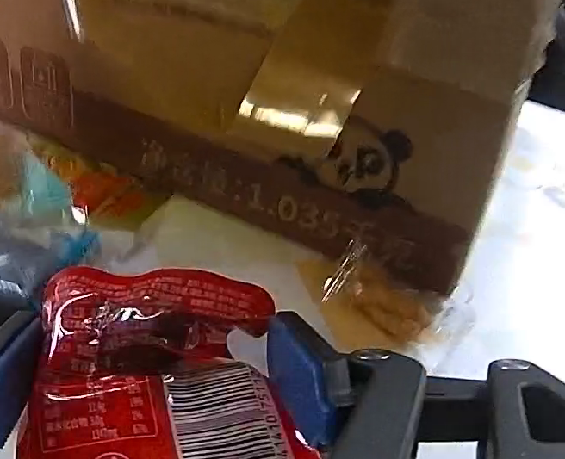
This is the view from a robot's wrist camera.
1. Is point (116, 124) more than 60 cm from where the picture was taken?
No
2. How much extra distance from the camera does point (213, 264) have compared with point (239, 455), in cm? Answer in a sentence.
Relative to the camera, point (213, 264) is deeper than point (239, 455) by 14.1 cm.
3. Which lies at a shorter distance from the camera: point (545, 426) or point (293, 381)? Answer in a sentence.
In the depth comparison of point (545, 426) and point (293, 381), the closer one is point (545, 426).
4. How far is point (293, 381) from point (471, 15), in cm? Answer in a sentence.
The distance of point (293, 381) from point (471, 15) is about 13.3 cm.
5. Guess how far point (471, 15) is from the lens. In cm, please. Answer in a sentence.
The camera is separated from point (471, 15) by 18.9 cm.
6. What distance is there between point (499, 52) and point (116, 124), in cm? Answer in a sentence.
Going straight from point (499, 52) to point (116, 124) covers 17.2 cm.
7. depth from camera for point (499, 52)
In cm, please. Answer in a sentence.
Point (499, 52) lies at roughly 19.2 cm from the camera.
